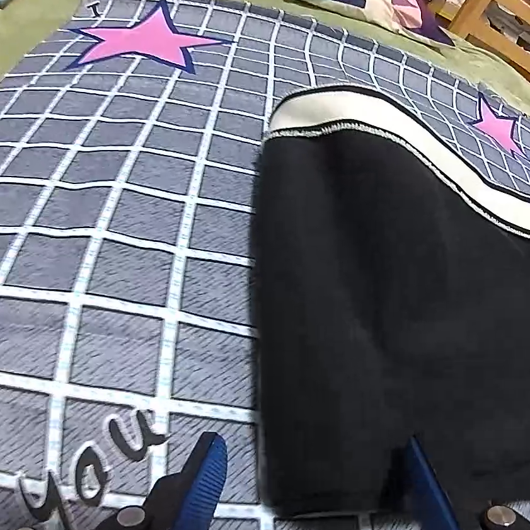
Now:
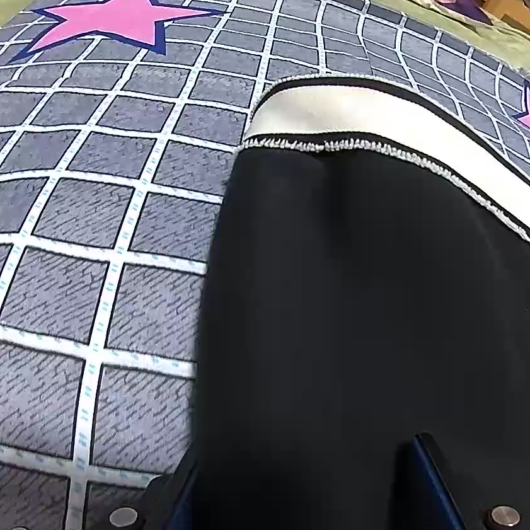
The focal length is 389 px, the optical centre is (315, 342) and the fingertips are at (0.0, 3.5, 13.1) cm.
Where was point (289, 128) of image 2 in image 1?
[298, 124]
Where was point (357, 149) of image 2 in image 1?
[343, 130]
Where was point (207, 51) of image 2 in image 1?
[226, 74]
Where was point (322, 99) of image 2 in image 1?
[323, 106]
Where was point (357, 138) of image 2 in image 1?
[343, 123]
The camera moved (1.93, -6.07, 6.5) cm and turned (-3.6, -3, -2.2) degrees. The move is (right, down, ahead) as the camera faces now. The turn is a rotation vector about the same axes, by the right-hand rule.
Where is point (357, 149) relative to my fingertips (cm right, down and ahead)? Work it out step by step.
Same point in image 1: (343, 130)
Lens distortion: too large to triangulate
Depth by eye ≈ 14.8 cm
Right of the camera ≈ 1.8 cm
Down from the camera ≈ -8.1 cm
Offset = (right, down, depth) - fingertips = (1.8, -8.1, 14.8) - (0.0, 3.5, 13.1) = (1.8, -11.6, 1.7) cm
Is that point where the fingertips would close? no
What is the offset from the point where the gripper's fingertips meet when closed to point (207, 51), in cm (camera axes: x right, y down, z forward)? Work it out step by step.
Same point in image 1: (226, 74)
Lens distortion: too large to triangulate
Depth by eye ≈ 20.7 cm
Right of the camera ≈ -7.6 cm
Down from the camera ≈ -20.2 cm
Offset = (right, down, depth) - fingertips = (-7.6, -20.2, 20.7) - (0.0, 3.5, 13.1) = (-7.6, -23.7, 7.6) cm
Is that point where the fingertips would close? no
